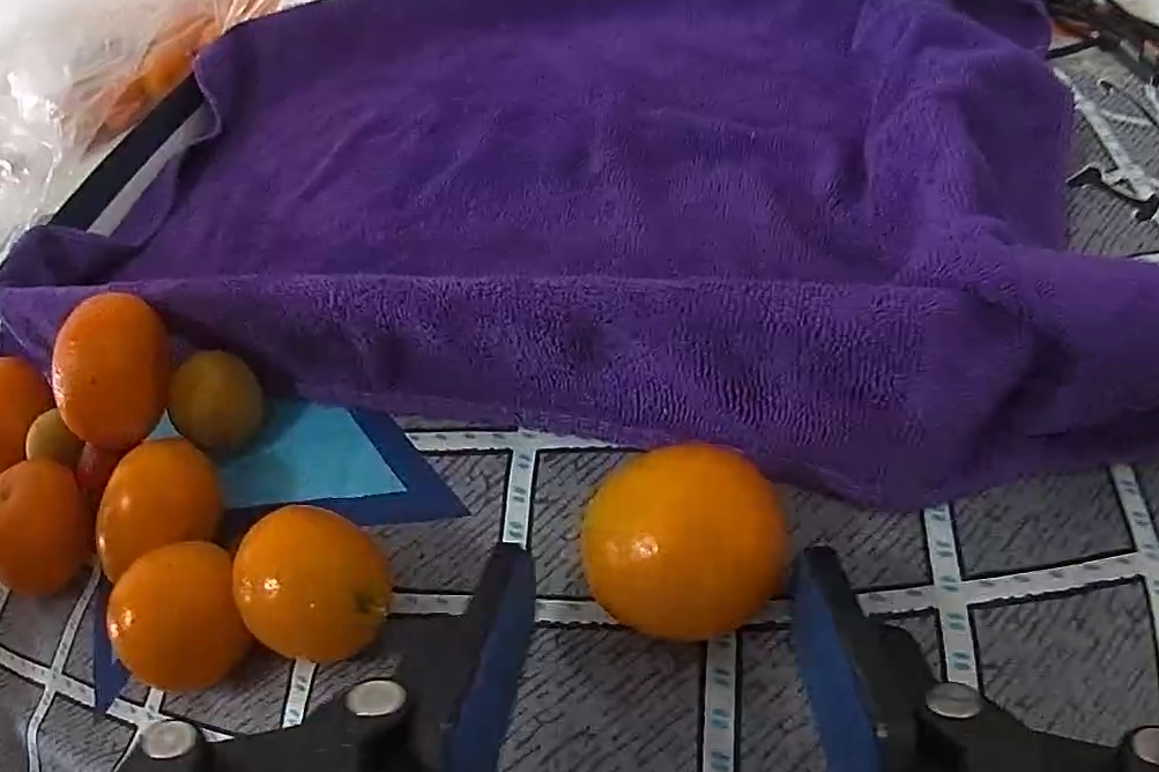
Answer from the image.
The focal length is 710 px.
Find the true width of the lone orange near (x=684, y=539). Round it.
The lone orange near (x=684, y=539): about 3 centimeters.
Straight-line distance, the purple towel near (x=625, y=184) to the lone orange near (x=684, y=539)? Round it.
~12 centimeters
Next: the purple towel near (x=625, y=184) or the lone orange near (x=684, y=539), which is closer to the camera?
The closer one is the lone orange.
